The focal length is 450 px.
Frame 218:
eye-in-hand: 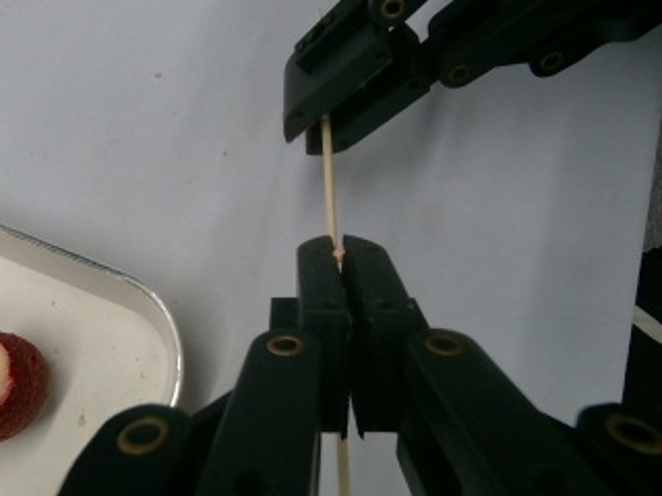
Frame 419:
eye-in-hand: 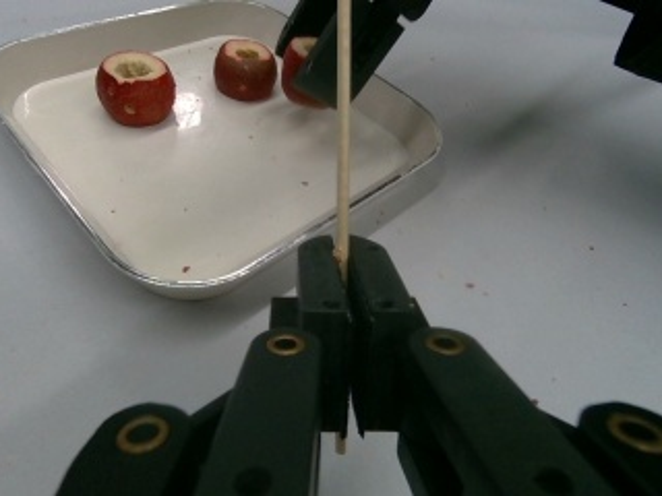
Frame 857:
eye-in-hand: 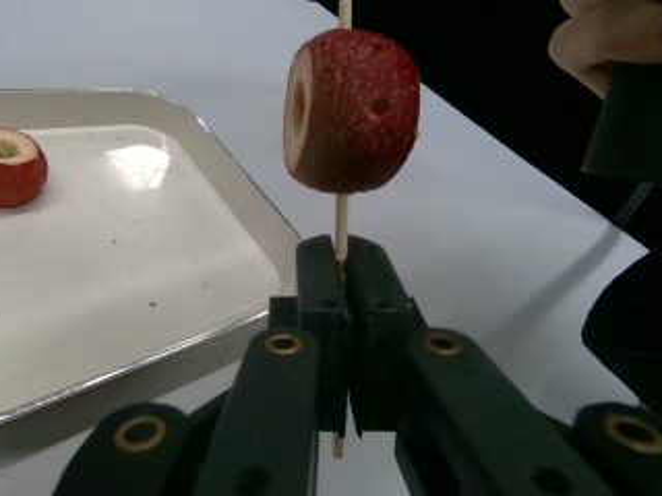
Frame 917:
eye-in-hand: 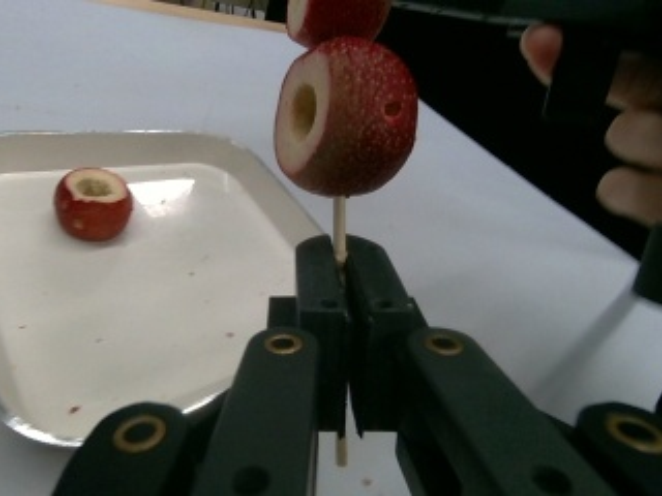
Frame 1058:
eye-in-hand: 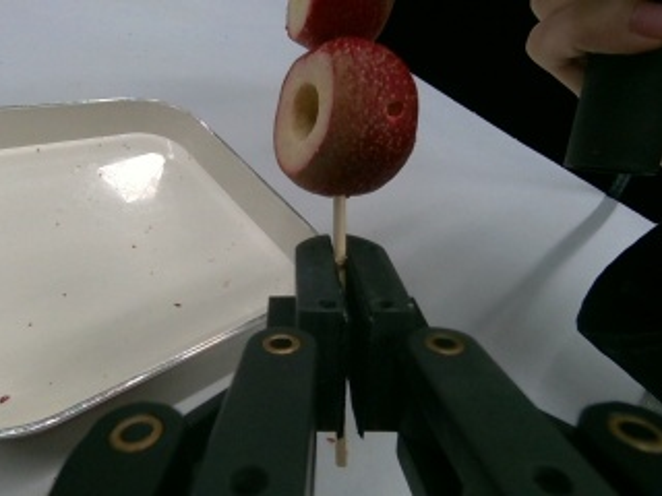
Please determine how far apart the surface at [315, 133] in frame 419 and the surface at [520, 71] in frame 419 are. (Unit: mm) 167
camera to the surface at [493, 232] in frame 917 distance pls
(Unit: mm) 357
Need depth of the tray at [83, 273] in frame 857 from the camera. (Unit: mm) 158
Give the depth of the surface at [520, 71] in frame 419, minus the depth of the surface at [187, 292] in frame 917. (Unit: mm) 111
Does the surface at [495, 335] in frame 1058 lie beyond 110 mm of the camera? Yes.
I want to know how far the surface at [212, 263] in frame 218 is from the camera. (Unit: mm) 151
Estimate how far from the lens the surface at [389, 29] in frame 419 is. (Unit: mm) 158
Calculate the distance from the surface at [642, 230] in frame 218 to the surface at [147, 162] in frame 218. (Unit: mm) 174
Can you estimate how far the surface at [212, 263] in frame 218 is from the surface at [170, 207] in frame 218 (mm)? 27
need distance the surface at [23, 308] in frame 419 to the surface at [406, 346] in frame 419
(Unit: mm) 116
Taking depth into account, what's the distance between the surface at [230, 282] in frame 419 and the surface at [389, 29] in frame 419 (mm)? 103
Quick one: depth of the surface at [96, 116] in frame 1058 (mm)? 218
